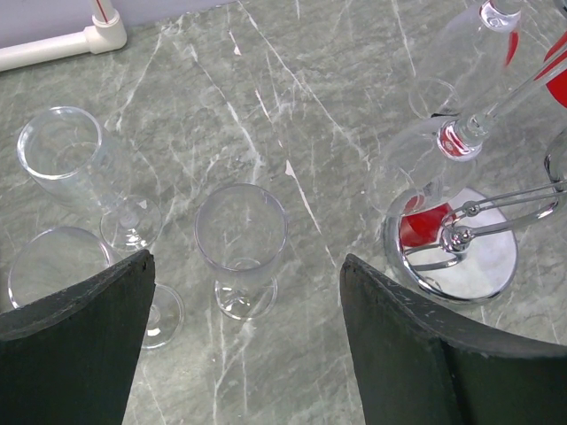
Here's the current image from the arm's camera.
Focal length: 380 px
### which one is more distant point (261, 139) or point (107, 357)
Options: point (107, 357) | point (261, 139)
point (261, 139)

### Distance, point (107, 357) to point (261, 139)?
Options: 57.4 cm | 40.1 cm
40.1 cm

### Depth comparison between point (96, 194) and point (325, 136): which is farther?
Options: point (325, 136) | point (96, 194)
point (325, 136)

### I'd like the distance from the camera to point (404, 381).
Options: 3.3 cm | 5.2 cm | 8.4 cm | 2.0 cm
8.4 cm

### How far away does point (213, 314) sit from the point where this was shot?
Options: 39.8 cm | 24.8 cm
39.8 cm

### what is distance of point (315, 209) to the camera
Options: 72.2 cm | 45.2 cm
45.2 cm

### Report the point-to-point distance between point (96, 194) and point (404, 381).
Options: 13.1 cm | 3.2 cm | 6.4 cm | 26.5 cm
26.5 cm

### Between point (315, 209) and point (325, 136), how far is it?
Options: 10.0 cm | 5.6 cm
10.0 cm

